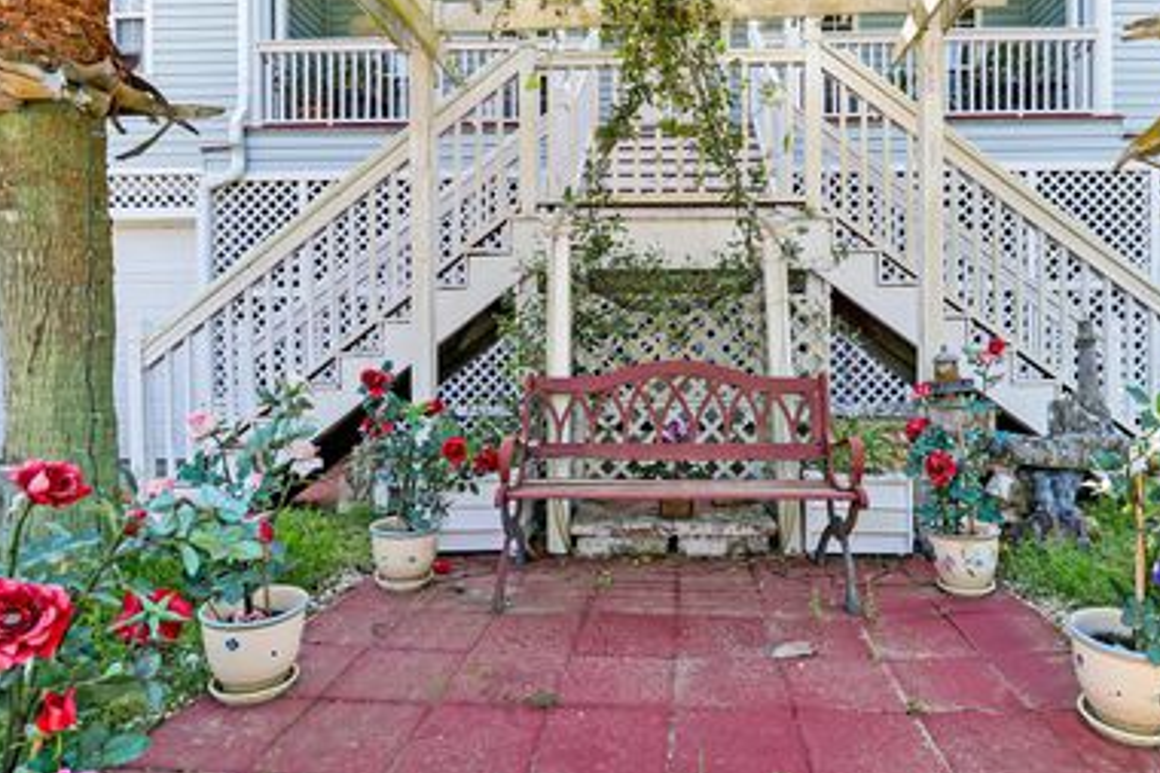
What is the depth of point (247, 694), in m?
2.350
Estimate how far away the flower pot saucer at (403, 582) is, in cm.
338.1
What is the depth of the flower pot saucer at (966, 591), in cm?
329.5
